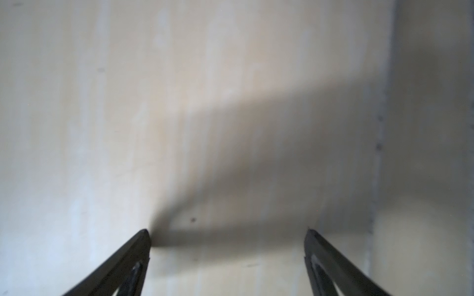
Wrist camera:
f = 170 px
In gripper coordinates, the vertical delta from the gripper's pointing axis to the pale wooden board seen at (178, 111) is 0.06 metres up.
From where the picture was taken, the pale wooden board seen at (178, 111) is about 0.10 metres away.
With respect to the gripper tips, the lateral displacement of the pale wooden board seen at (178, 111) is 0.03 metres left.
